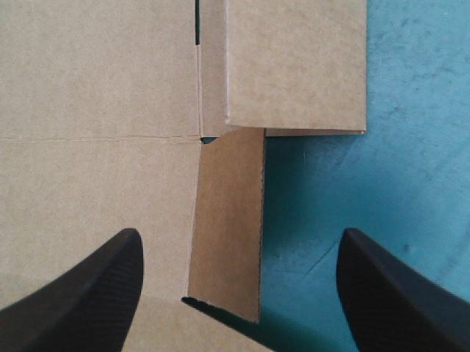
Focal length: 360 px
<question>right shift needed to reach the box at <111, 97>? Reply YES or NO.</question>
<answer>NO</answer>
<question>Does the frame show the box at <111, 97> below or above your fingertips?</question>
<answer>above</answer>
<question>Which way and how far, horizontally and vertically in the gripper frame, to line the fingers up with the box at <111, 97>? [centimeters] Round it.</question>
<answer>9 centimeters left, 2 centimeters up</answer>
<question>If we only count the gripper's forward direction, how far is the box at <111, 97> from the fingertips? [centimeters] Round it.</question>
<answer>about 16 centimeters</answer>
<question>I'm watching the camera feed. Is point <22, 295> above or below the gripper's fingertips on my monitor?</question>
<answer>below</answer>
